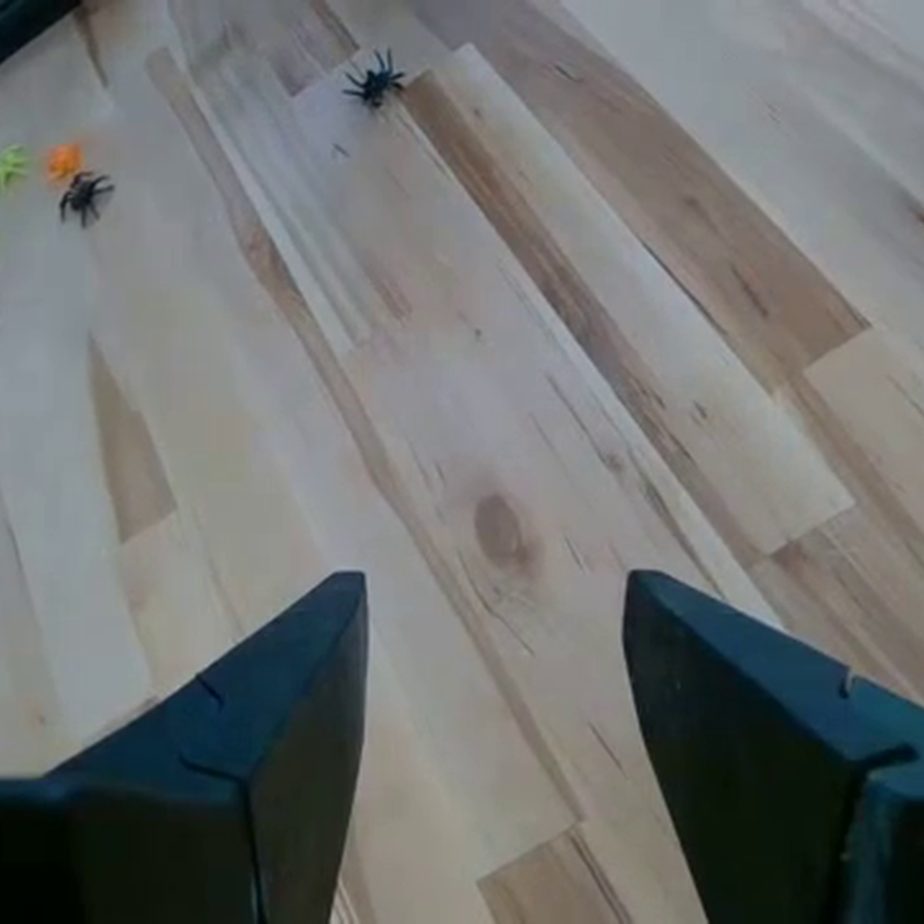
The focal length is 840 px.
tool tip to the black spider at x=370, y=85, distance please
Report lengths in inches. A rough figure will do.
The black spider at x=370, y=85 sits 15 inches from the gripper's fingertips.
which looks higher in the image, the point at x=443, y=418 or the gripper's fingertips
In the image, the point at x=443, y=418 appears higher than the gripper's fingertips.
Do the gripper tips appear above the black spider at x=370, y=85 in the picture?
No.
